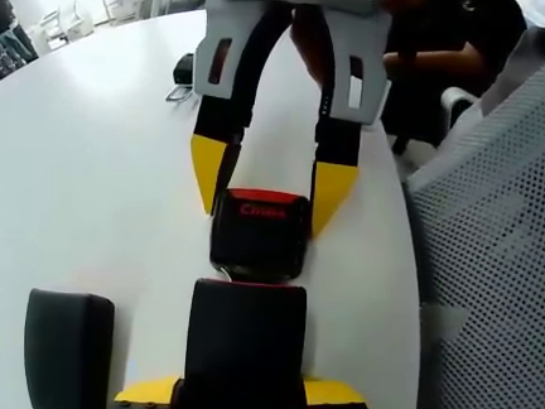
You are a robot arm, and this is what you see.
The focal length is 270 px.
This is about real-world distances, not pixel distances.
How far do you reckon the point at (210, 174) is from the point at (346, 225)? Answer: ~8.8 cm.
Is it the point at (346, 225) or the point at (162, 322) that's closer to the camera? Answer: The point at (162, 322).
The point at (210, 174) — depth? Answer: ~14.7 cm.
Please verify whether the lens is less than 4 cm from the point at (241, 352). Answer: Nope.
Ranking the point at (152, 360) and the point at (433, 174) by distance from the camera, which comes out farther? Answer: The point at (433, 174).
